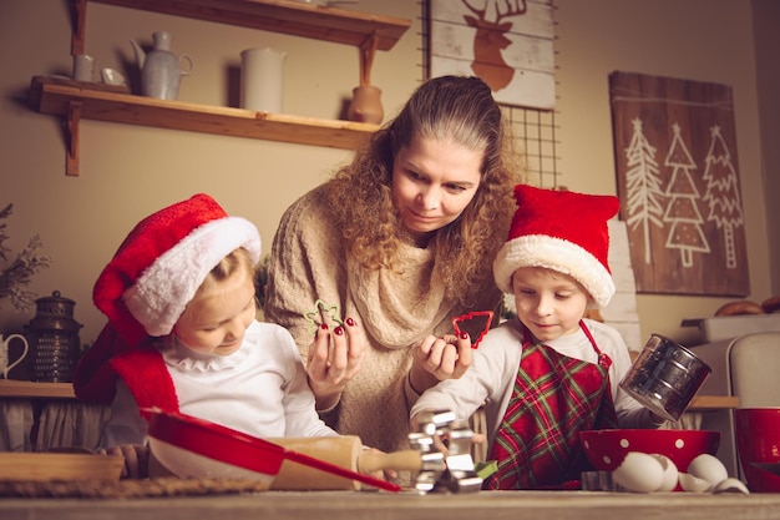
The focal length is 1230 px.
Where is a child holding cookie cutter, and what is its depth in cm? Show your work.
Position in the image: (547, 347)
Edge pixels: (527, 486), (570, 192)
Apparent size = √((570 - 527)² + (486 - 192)²) = 297 px
Real size ≈ 62.0 cm
Depth = focal length · real size / apparent size = 1230 · 62.0 / 297 = 256.8 cm
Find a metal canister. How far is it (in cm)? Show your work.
Position in the image: (54, 339)
Edge pixels: (54, 382), (55, 291)
Apparent size = √((55 - 54)² + (382 - 291)²) = 91 px
Real size ≈ 27.1 cm
Depth = focal length · real size / apparent size = 1230 · 27.1 / 91 = 366.3 cm
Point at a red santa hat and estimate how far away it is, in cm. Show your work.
Position in the image: (168, 264)
Edge pixels: (109, 318), (226, 213)
Apparent size = √((226 - 109)² + (318 - 213)²) = 157 px
Real size ≈ 26.9 cm
Depth = focal length · real size / apparent size = 1230 · 26.9 / 157 = 210.7 cm
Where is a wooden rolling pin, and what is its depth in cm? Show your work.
Position in the image: (339, 457)
Edge pixels: (282, 467), (420, 457)
Apparent size = √((420 - 282)² + (467 - 457)²) = 138 px
Real size ≈ 20.5 cm
Depth = focal length · real size / apparent size = 1230 · 20.5 / 138 = 182.7 cm
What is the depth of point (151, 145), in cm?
428.7
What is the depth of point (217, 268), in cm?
214.1
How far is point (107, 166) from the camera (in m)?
4.210
